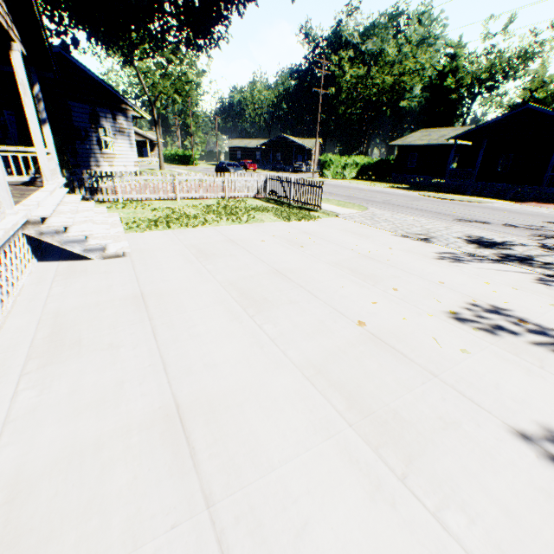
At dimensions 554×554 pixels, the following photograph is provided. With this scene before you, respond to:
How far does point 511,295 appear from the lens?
503 centimetres

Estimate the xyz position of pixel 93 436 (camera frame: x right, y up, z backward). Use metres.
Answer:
(-1.45, -1.26, -2.19)

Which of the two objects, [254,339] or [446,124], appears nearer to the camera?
[254,339]

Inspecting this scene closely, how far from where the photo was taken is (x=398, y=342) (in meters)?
3.54

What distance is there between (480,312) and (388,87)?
55945 millimetres

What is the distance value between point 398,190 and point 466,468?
86.4ft

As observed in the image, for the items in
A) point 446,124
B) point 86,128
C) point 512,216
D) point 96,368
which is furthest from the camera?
point 446,124

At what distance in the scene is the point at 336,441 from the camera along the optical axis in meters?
2.24

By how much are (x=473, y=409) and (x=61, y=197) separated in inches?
350

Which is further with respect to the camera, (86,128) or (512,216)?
(86,128)

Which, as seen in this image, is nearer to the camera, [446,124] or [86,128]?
[86,128]

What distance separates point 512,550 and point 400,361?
168cm

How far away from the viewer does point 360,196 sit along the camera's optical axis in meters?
18.6

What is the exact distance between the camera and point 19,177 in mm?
9844

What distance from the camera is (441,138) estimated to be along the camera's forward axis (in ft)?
104

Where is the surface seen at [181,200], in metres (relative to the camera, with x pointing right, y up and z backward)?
(-4.76, 3.81, -13.78)

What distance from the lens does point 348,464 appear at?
2.08 metres

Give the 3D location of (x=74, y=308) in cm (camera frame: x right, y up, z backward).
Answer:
(-289, -45, -394)

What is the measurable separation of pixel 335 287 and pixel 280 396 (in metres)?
2.72

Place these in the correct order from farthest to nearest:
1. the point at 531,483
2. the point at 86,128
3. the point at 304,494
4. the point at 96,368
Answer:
the point at 86,128 → the point at 96,368 → the point at 531,483 → the point at 304,494

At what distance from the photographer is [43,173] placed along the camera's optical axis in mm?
8148

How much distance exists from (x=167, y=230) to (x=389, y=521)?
8.09 metres

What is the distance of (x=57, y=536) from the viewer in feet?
5.31
